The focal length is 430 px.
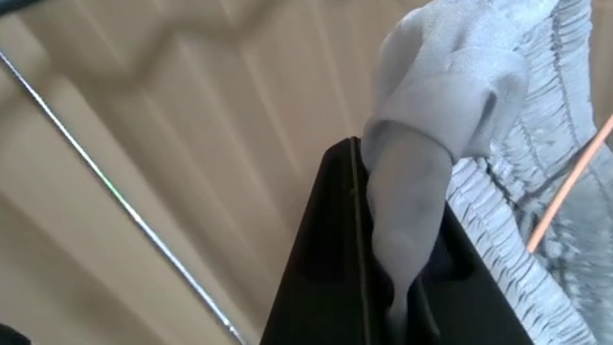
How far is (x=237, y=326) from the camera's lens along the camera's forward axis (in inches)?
36.57

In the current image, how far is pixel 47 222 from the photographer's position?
67.1 centimetres

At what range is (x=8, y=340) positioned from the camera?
0.485 m

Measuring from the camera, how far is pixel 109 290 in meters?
0.796

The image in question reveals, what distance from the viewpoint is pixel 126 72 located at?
24.23 inches

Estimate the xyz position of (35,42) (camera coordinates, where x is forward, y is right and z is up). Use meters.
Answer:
(0.502, -0.302, 0.146)

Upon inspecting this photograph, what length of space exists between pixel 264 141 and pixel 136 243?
0.267 metres

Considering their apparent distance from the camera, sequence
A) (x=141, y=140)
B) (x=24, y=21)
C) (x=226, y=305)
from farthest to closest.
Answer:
(x=226, y=305)
(x=141, y=140)
(x=24, y=21)

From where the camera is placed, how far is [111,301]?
814mm

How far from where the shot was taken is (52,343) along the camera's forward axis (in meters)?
0.747

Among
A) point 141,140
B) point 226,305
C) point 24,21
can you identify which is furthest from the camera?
point 226,305

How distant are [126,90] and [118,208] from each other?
17.6 cm

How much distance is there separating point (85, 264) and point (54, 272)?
0.146ft

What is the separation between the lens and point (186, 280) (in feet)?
2.620

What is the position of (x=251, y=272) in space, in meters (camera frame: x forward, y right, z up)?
(0.921, -0.115, -0.211)

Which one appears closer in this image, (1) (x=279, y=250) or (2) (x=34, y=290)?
(2) (x=34, y=290)

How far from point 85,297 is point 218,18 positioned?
0.526 m

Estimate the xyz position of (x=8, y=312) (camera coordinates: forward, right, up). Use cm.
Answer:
(67.9, -44.7, -21.2)

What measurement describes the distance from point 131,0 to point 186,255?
16.25 inches

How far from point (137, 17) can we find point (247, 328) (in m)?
0.667

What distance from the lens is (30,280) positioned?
0.693 m

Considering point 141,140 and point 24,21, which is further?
point 141,140
